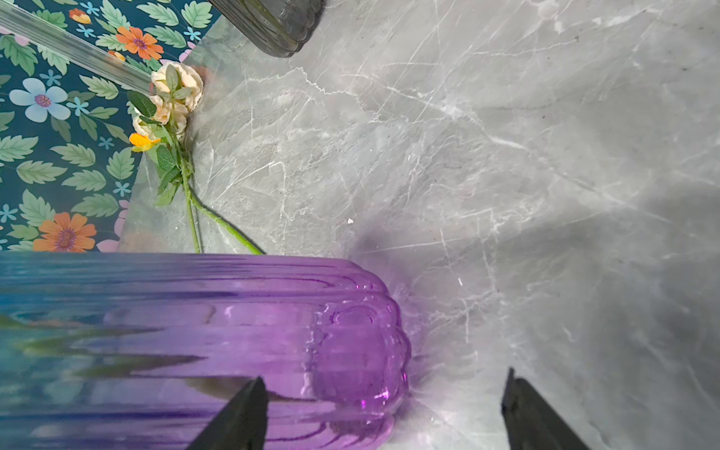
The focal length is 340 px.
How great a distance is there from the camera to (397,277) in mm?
211

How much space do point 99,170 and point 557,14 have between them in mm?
901

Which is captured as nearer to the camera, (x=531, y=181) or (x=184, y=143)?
(x=531, y=181)

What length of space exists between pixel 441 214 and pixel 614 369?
10.4 centimetres

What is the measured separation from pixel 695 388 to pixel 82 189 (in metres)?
0.957

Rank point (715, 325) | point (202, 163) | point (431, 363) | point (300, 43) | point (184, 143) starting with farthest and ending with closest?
point (184, 143)
point (202, 163)
point (300, 43)
point (431, 363)
point (715, 325)

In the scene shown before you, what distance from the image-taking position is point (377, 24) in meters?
0.289

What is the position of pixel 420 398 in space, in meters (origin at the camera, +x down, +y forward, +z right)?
(0.085, 0.182, 0.033)

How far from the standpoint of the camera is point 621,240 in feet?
0.449

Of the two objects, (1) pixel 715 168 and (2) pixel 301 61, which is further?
(2) pixel 301 61

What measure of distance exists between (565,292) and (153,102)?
628 millimetres

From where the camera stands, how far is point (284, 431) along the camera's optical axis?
14.4 cm

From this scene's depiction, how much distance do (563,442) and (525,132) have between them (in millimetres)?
143

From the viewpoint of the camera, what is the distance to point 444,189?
0.666 ft

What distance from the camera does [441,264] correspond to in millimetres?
192

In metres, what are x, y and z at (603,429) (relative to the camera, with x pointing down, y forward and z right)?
(0.072, 0.128, 0.093)

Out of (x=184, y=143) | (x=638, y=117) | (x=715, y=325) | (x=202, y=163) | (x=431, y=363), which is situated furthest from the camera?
(x=184, y=143)

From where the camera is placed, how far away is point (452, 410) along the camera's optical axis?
17.0 cm

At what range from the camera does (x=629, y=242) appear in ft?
0.442

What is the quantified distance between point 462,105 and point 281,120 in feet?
0.724

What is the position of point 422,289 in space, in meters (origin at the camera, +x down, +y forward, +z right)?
(0.034, 0.197, 0.037)

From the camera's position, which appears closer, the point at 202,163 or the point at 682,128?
the point at 682,128

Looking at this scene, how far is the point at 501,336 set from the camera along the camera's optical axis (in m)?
0.161
